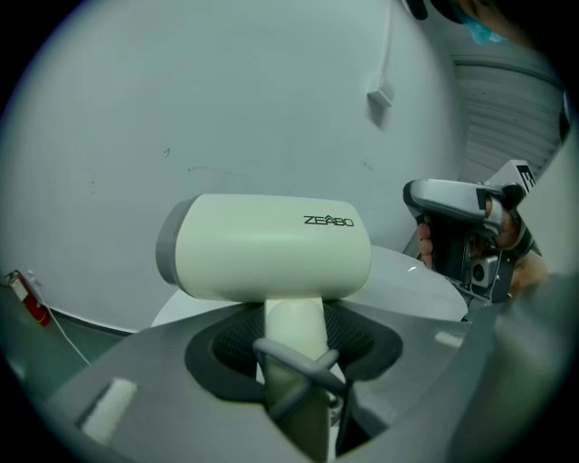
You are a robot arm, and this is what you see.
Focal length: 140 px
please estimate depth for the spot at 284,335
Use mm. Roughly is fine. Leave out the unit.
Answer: 65
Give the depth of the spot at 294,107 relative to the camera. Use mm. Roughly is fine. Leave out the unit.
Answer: 261
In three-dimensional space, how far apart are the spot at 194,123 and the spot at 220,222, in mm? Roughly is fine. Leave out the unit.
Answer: 307
